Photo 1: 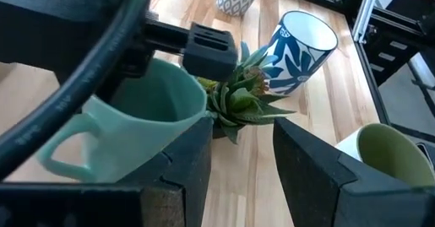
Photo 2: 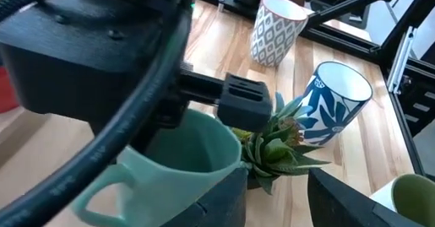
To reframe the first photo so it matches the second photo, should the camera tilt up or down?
up
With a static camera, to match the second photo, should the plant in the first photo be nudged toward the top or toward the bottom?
toward the bottom
